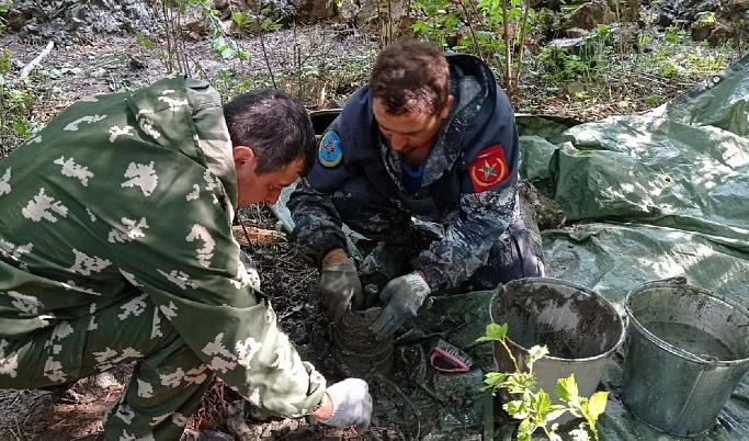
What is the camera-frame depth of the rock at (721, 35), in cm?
649.6
